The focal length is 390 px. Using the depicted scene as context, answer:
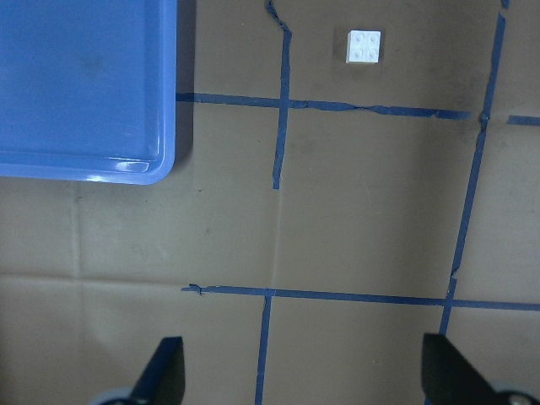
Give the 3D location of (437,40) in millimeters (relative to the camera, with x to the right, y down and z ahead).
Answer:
(186, -183, 441)

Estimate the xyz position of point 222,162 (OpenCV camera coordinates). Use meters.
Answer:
(-0.059, -0.048, 0.471)

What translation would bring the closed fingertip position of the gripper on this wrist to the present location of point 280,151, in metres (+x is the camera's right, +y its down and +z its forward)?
(-0.001, -0.119, 0.308)

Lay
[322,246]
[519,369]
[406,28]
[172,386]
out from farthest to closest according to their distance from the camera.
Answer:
[519,369] > [322,246] > [406,28] > [172,386]

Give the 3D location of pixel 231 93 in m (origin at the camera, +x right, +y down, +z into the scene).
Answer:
(-0.046, -0.126, 0.452)

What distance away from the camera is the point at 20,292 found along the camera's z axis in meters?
0.510

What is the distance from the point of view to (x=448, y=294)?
1.694ft

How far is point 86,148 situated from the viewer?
46.4cm

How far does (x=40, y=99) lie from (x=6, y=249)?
0.196 metres

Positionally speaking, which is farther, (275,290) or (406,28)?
(275,290)

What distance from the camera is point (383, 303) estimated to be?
20.39 inches

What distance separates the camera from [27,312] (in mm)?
517

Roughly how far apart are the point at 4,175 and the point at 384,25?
457 millimetres

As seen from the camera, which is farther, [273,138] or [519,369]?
[519,369]

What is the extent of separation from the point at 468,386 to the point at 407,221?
398mm

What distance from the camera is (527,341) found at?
1.753ft

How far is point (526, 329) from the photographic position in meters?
0.530

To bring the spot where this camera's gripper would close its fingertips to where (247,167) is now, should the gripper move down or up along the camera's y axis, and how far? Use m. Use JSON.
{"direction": "up", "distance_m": 0.100}

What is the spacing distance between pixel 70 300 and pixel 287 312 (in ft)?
0.935

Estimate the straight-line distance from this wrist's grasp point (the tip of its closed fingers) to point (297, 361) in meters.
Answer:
0.411

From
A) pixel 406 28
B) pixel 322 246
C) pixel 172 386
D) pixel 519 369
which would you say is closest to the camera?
pixel 172 386

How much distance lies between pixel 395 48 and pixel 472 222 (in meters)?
0.234

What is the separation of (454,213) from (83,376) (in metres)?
0.542

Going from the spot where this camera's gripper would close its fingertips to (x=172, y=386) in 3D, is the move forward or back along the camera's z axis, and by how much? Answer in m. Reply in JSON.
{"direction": "back", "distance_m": 0.030}

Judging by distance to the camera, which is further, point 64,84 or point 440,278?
point 440,278

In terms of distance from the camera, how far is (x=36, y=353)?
0.531 metres

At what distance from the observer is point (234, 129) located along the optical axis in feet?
1.514
